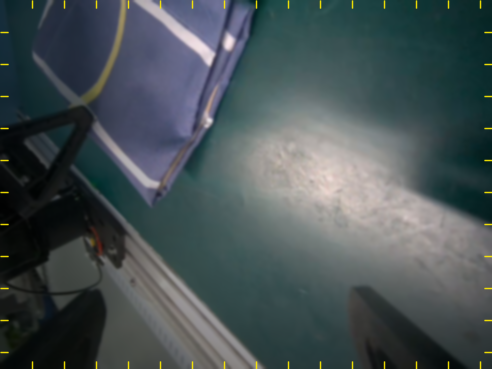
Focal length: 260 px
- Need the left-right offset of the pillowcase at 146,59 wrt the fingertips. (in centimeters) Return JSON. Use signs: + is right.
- {"right_cm": -5.7}
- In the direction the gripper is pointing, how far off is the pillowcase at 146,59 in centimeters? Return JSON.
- {"estimate_cm": 15.0}
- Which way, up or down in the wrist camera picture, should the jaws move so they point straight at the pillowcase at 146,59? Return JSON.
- {"estimate": "up"}
